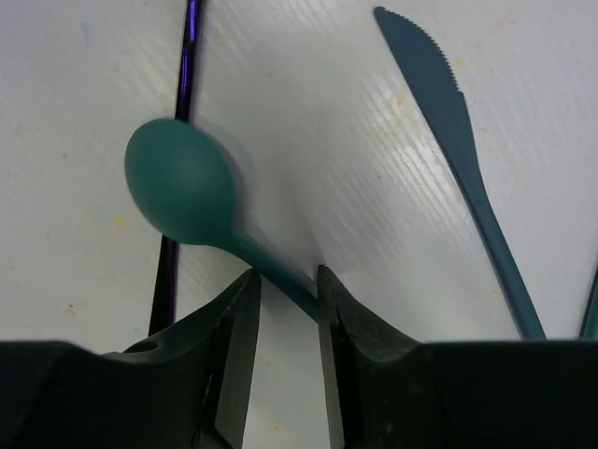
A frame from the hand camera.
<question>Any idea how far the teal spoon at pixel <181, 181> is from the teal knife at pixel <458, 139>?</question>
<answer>About 3.8 in.</answer>
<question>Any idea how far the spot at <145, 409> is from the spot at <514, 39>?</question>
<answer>About 5.4 in.</answer>
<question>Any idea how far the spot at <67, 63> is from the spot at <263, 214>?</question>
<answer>About 3.2 in.</answer>
